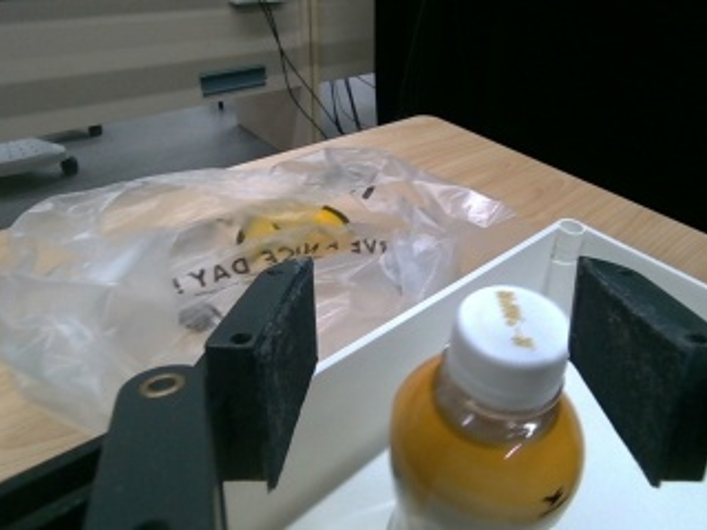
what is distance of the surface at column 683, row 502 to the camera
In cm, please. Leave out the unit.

24.4

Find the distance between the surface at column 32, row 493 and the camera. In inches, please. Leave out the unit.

2.5

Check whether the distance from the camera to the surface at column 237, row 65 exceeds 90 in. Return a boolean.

False

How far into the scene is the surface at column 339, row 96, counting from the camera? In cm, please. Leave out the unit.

184.5

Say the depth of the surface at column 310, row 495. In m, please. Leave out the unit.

0.245

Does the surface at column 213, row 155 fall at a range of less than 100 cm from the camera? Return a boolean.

False

